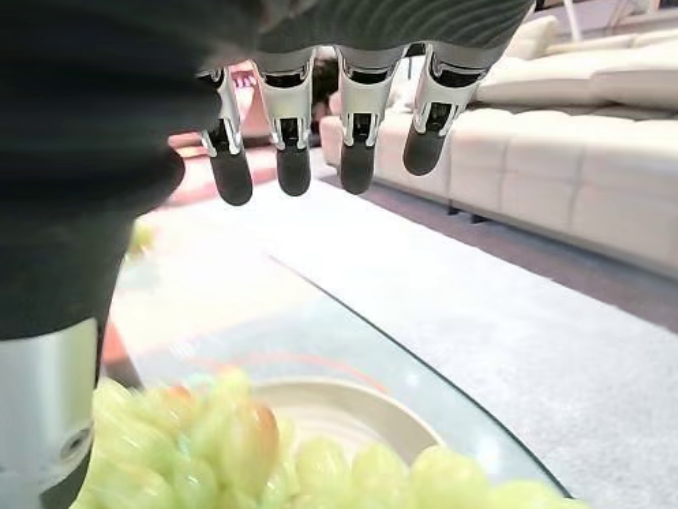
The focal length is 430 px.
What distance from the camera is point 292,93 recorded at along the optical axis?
15.0 cm

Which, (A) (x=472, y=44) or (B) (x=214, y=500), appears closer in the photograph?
(A) (x=472, y=44)

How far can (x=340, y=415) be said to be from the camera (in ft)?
0.839

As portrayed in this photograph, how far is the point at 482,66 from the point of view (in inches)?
4.68

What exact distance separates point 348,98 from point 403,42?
0.206 feet

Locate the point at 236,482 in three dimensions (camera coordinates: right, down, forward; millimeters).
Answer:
(-36, 80, 143)

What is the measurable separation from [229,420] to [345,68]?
0.409 ft

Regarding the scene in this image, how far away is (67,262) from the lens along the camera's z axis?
5.7cm

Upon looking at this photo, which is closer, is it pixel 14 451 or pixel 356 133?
pixel 14 451

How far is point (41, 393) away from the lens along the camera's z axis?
64 millimetres

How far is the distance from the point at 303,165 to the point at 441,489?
12.8cm

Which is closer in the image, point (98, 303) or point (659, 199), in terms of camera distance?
point (98, 303)

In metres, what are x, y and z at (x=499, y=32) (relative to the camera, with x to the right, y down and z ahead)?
(0.034, -0.047, 0.099)

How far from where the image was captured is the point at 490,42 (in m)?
0.103

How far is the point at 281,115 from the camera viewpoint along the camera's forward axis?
157mm

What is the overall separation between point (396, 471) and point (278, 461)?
46 millimetres

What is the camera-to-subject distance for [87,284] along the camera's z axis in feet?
0.202

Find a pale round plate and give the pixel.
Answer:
(371,422)
